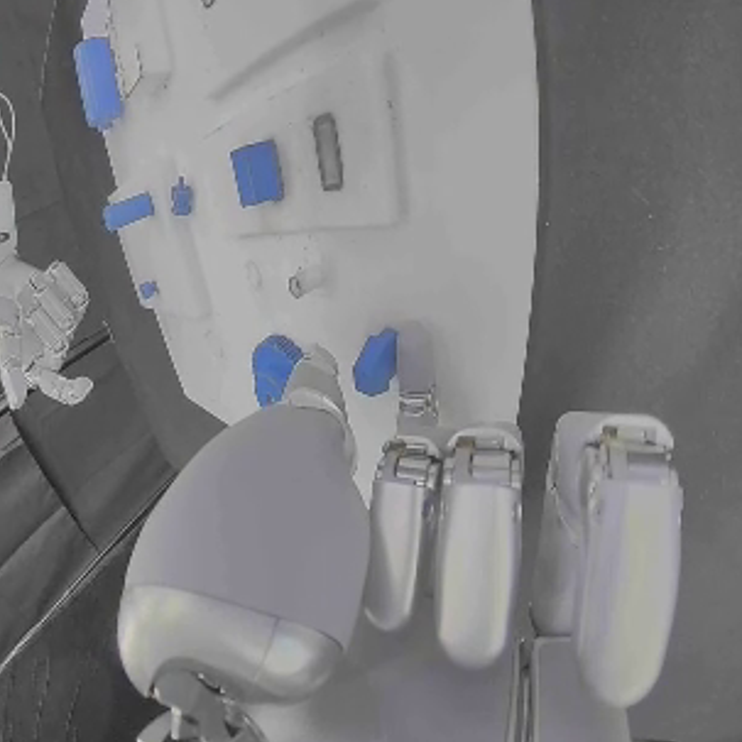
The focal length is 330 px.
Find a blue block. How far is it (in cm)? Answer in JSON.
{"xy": [255, 165], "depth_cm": 12.8}
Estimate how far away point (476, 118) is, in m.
0.088
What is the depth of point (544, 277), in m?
0.101
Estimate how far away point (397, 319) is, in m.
0.146
